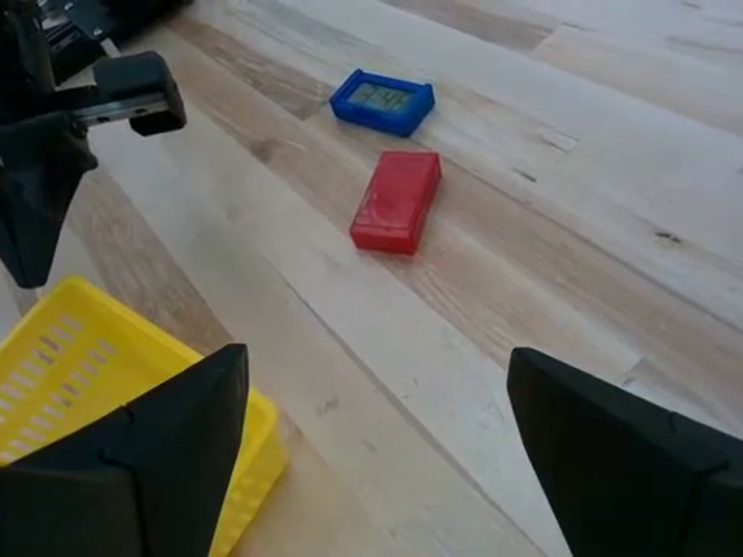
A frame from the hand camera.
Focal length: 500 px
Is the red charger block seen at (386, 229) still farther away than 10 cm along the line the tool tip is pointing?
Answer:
Yes.
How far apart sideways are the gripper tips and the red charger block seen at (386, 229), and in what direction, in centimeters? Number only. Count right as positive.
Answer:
1.8
